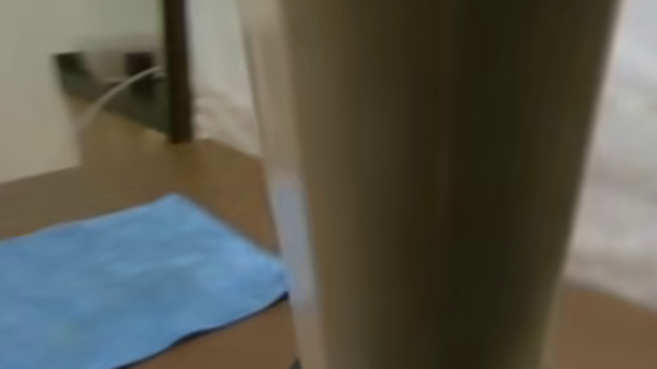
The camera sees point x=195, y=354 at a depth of 0.471 meters.
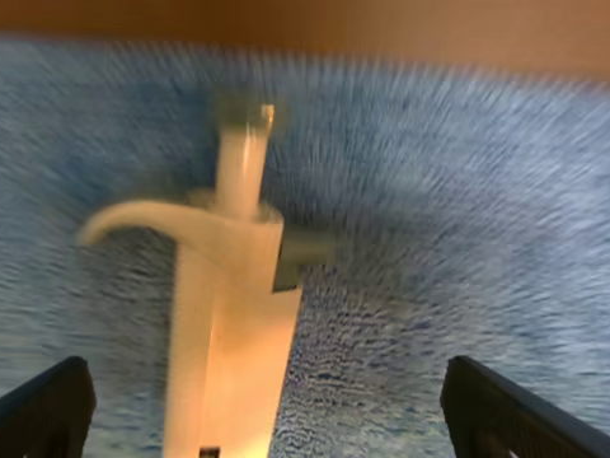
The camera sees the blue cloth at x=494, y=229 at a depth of 0.107 meters.
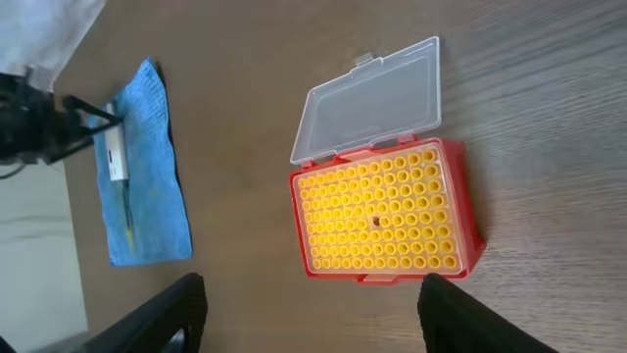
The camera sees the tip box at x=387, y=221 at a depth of 0.211 meters.
